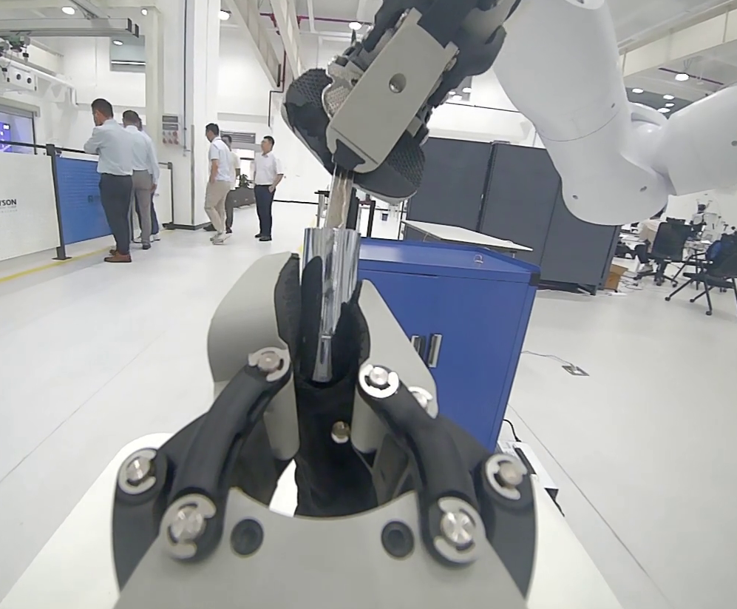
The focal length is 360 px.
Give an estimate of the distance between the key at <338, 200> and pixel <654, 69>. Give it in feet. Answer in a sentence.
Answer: The vector from the key at <338, 200> to pixel <654, 69> has a length of 27.2 ft.
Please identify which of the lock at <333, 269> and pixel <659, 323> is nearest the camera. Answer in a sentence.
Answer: Of the lock at <333, 269> and pixel <659, 323>, nearest the camera position is the lock at <333, 269>.
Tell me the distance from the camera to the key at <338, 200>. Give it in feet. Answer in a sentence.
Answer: The distance from the camera to the key at <338, 200> comes out to 0.4 ft.
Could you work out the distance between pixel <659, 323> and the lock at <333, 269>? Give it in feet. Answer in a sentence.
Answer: Pixel <659, 323> and the lock at <333, 269> are 14.8 ft apart.
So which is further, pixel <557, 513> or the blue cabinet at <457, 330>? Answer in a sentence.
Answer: Comparing the blue cabinet at <457, 330> and pixel <557, 513>, the more distant object is the blue cabinet at <457, 330>.
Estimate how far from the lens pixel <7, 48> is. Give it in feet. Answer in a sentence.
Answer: The range from the camera to pixel <7, 48> is 14.1 ft.
